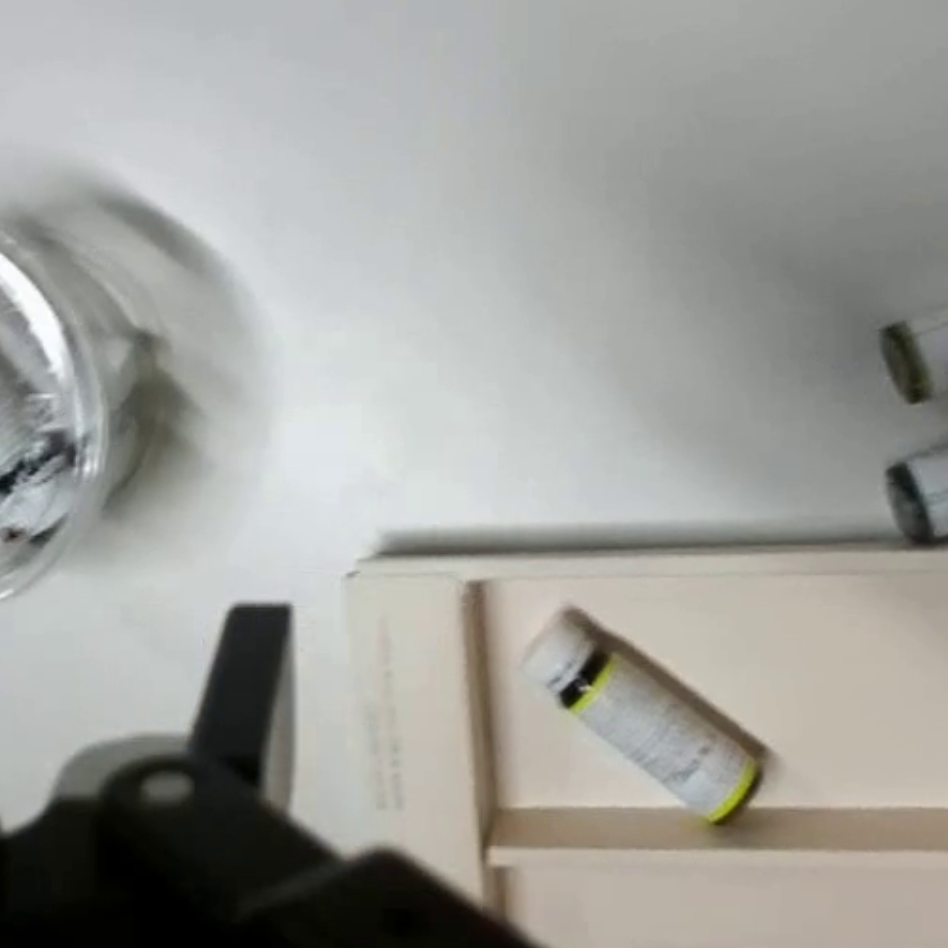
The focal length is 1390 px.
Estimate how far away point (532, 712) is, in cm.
44.3
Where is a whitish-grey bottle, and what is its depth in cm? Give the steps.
Location: (665, 733)
Opposite edges: (539, 634), (746, 800)
Size in the image = sqrt((746 - 539)^2 + (800 - 634)^2) = 265 px
True size: about 7.9 cm
Depth = focal length * true size / size in the image = 1390 * 7.9 / 265 = 41.4 cm
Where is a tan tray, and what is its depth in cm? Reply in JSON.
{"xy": [407, 706], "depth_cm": 42.2}
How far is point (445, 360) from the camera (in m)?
0.43
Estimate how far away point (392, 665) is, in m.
0.42
